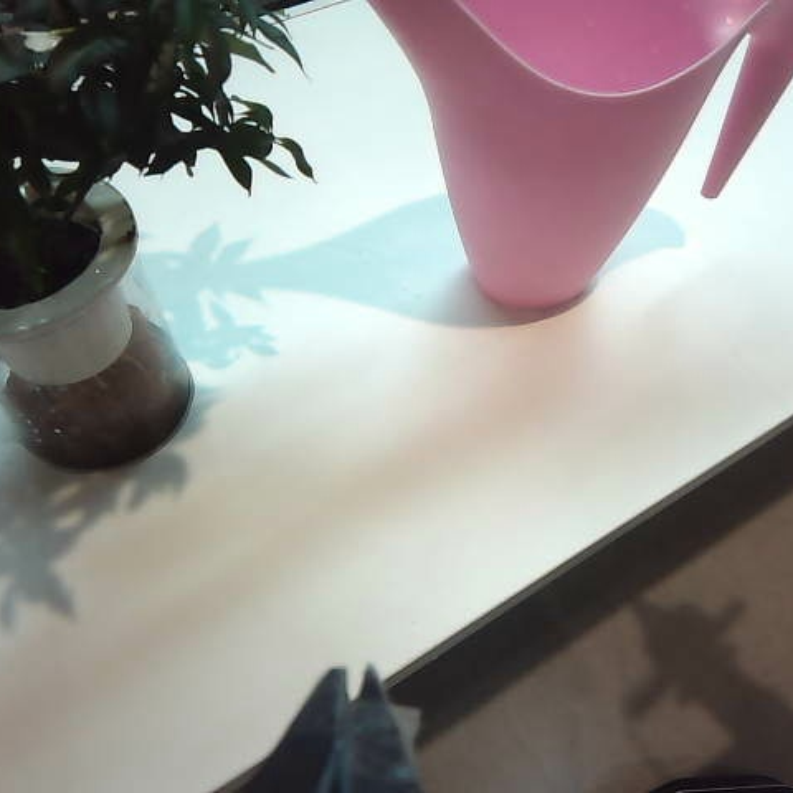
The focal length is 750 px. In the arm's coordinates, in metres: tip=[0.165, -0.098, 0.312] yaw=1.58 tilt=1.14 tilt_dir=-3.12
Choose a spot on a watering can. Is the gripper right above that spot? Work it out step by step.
Watering can: pixel (560, 167)
Spot straight below the gripper: below the image
Offset right in the image ~ 0.070 m
Offset up in the image ~ 0.292 m
Image right, in the arm's axes = (cos(yaw), sin(yaw)) = (cos(1.58), sin(1.58)) = (-0.009, 1.000)
Image up, in the arm's axes = (-sin(yaw), cos(yaw)) = (-1.000, -0.009)
Move = offset right * image right + offset up * image up = 0.070 * (-0.009, 1.000) + 0.292 * (-1.000, -0.009) = (-0.293, 0.067) m
Target = tip + move = (0.165, -0.098) + (-0.293, 0.067) = (-0.128, -0.031) m
Distance to move = sqrt((-0.293)**2 + 0.067**2) = 0.301 m
Lined up (within 0.02 m)? 0.301 >= 0.02, so no
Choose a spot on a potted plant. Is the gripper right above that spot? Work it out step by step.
Potted plant: pixel (40, 213)
Spot straight below the gripper: below the image
Offset right in the image ~ -0.180 m
Offset up in the image ~ 0.253 m
Image right, in the arm's axes = (cos(yaw), sin(yaw)) = (cos(1.58), sin(1.58)) = (-0.009, 1.000)
Image up, in the arm's axes = (-sin(yaw), cos(yaw)) = (-1.000, -0.009)
Move = offset right * image right + offset up * image up = -0.180 * (-0.009, 1.000) + 0.253 * (-1.000, -0.009) = (-0.251, -0.182) m
Target = tip + move = (0.165, -0.098) + (-0.251, -0.182) = (-0.086, -0.280) m
Distance to move = sqrt((-0.251)**2 + (-0.182)**2) = 0.310 m
Lined up (within 0.02 m)? 0.310 >= 0.02, so no
